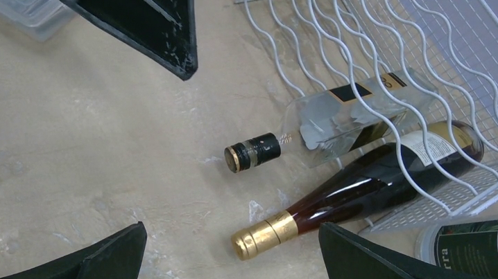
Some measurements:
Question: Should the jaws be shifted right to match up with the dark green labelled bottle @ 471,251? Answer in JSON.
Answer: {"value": true}

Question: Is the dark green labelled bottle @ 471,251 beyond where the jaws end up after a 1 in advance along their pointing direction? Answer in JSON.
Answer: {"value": true}

